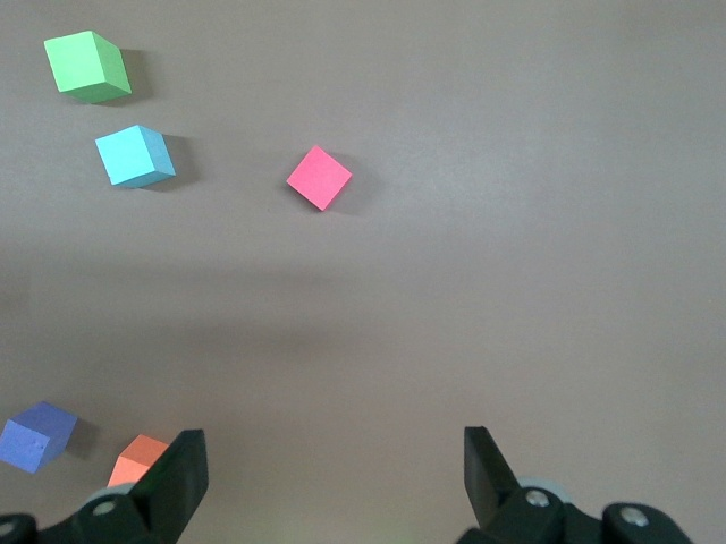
To get my fingers lined up with the pink block near x=319, y=178, which way and how far do I move sideways? Roughly is fine. Reply in plain English. Probably 4cm left.
How far from the camera would you say the pink block near x=319, y=178 is? Roughly is fine. Reply in plain English. 54cm from the camera.
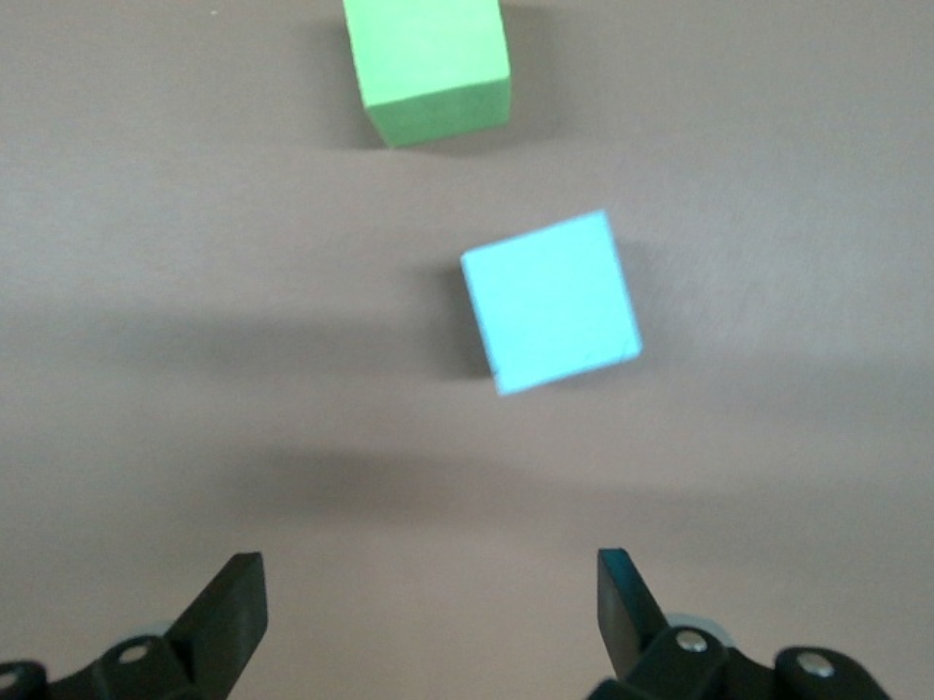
To get my fingers lined up with the blue block near x=549, y=298, which way and how far do I move sideways? Roughly is fine. Reply in plain English. Probably 4cm right.
How far from the camera would you say the blue block near x=549, y=298 is? Roughly is fine. Reply in plain English. 22cm from the camera.
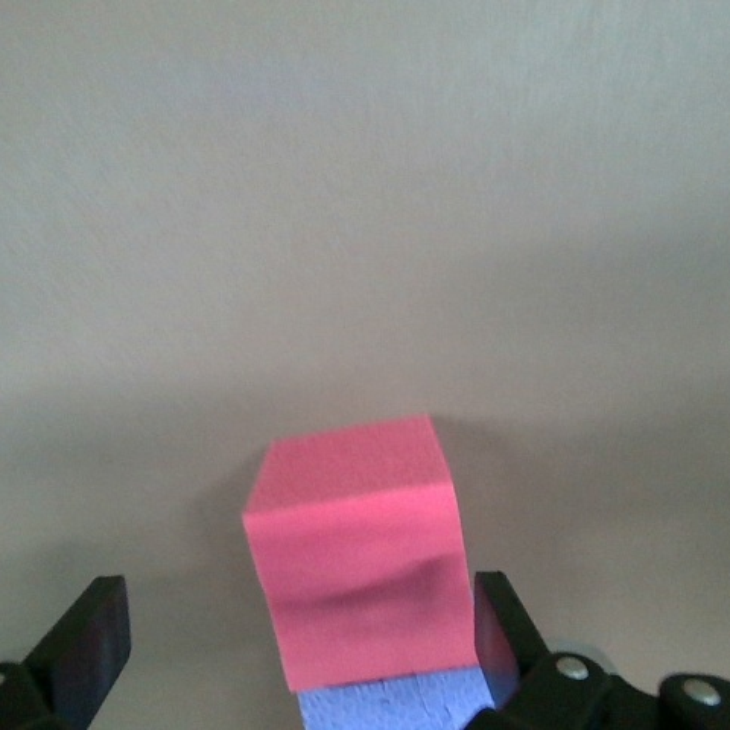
To get my fingers lined up with the blue block near x=438, y=700, which way and how far do I move sideways? Roughly is fine. Reply in plain English. Probably 4cm right.
How far from the camera would you say the pink block near x=350, y=513 is? Roughly is fine. Reply in plain English. 16cm from the camera.
